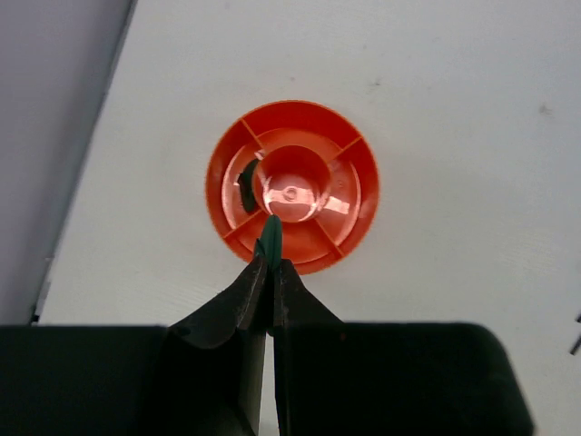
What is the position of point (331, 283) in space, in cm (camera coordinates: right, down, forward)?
(4.9, 6.6, 38.9)

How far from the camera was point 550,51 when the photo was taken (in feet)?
1.298

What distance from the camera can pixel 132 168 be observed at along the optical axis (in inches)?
15.47

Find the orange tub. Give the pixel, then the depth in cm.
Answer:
(354, 145), 30.3 cm

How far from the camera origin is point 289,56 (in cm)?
39.6

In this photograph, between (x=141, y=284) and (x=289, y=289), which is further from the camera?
(x=141, y=284)

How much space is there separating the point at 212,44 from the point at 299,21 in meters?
0.101

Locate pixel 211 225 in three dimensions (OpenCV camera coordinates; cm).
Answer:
(-8.3, 0.2, 39.1)

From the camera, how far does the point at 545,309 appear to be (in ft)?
1.269

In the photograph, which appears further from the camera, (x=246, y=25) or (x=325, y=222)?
(x=246, y=25)

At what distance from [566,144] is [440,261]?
19.4 centimetres

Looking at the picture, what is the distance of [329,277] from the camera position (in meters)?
0.389

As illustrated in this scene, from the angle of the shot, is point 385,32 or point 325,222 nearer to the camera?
point 325,222

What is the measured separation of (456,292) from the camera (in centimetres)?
38.8

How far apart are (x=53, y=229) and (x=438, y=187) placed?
17.15 inches

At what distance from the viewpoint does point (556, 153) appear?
1.287ft

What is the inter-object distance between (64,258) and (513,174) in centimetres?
51.0

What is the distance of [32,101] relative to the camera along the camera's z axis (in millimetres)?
352
